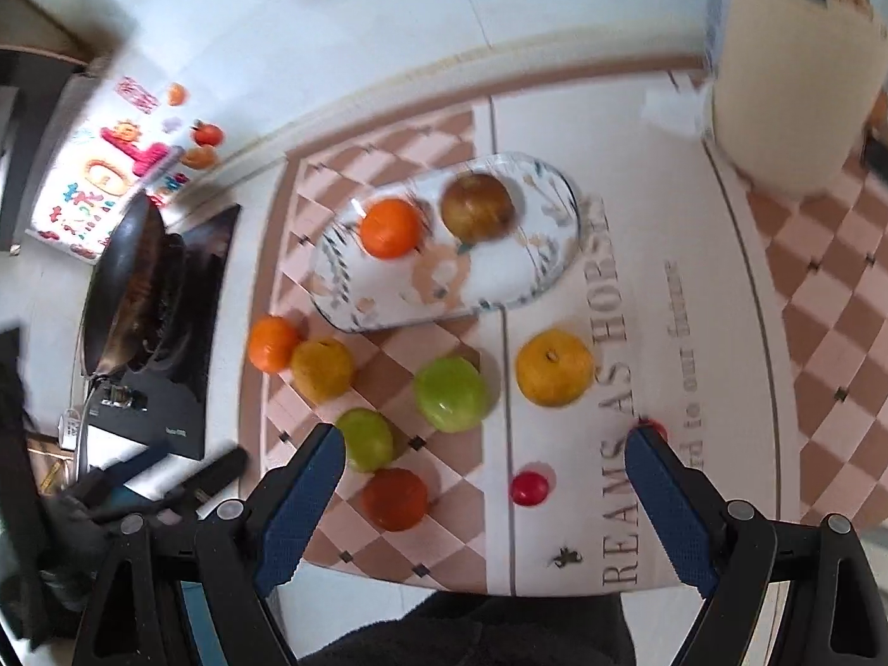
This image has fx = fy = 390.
- Perspective aside, which is larger in reality, the orange at 390,228 or the plate at 537,264?
A: the orange
B: the plate
- B
- I need the plate at 537,264 at the orange at 390,228. Do I move it left or right in the picture?
A: right
B: left
- B
- Horizontal position check: is the small red fruit at 529,487 right or left of the orange at 390,228 in the image?
A: right
B: left
- A
